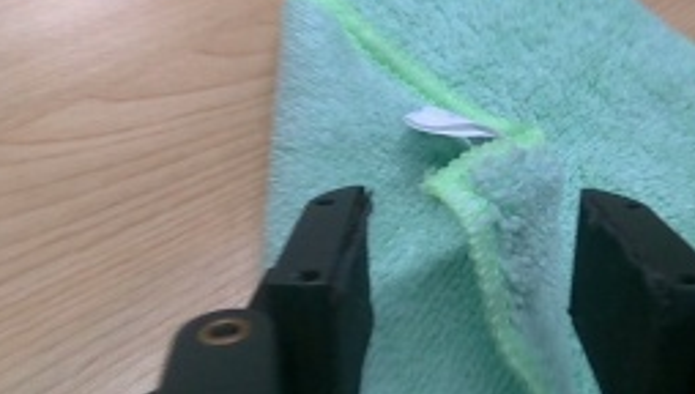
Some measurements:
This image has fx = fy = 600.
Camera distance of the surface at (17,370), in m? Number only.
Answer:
0.123
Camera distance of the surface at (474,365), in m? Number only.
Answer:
0.114
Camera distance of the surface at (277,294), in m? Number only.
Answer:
0.078
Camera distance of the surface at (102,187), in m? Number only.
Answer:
0.147
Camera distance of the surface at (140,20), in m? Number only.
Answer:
0.177
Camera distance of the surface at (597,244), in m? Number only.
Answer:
0.090
